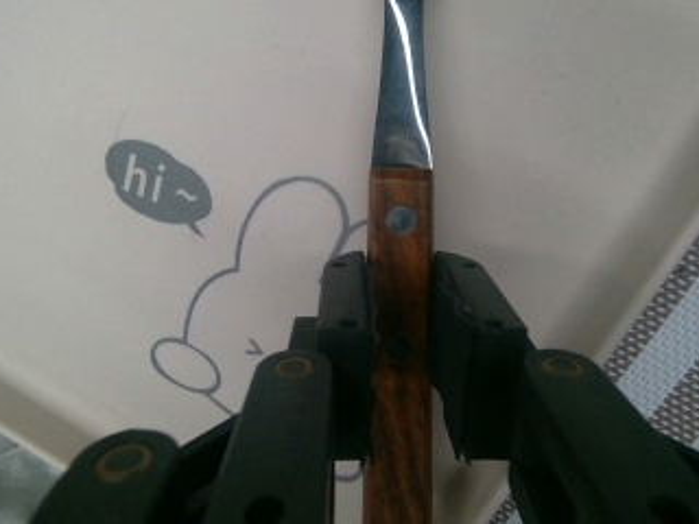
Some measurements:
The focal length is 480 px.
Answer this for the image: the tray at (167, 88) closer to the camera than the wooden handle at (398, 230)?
no
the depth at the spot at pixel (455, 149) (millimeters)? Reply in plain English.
110 millimeters.
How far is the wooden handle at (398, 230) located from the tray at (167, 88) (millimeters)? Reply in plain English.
approx 75 millimeters
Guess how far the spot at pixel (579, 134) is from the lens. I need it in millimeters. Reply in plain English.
104 millimeters, roughly.
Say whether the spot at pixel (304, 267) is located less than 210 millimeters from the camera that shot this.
yes
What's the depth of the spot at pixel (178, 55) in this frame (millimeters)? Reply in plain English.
The spot at pixel (178, 55) sits about 120 millimeters away.
